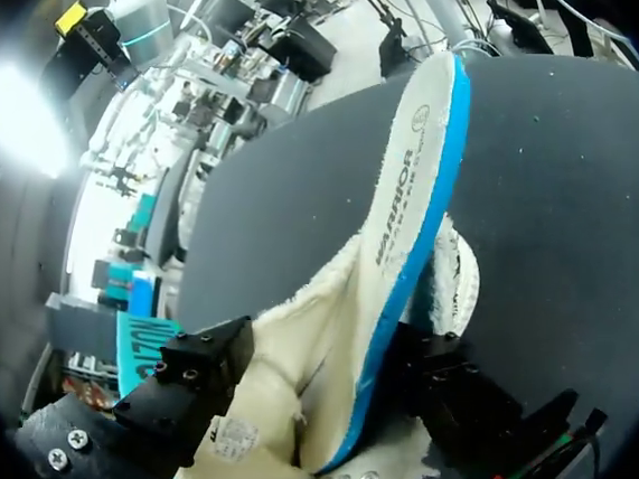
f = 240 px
The surface at [143, 94] sits 102.7 cm from the camera.
The depth of the surface at [269, 141] is 36.0 cm.
In camera coordinates, the surface at [149, 86] has a depth of 100.4 cm.
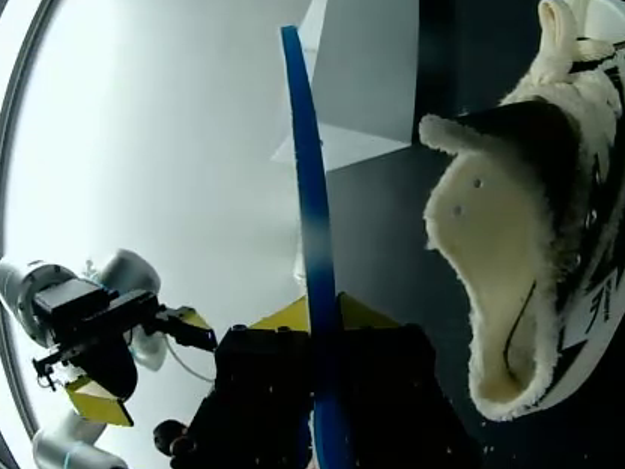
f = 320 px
The surface at [247, 301] sits 163.0 cm from the camera.
The depth of the surface at [205, 230] is 152.6 cm.
In camera coordinates, the surface at [131, 235] has a depth of 143.7 cm.
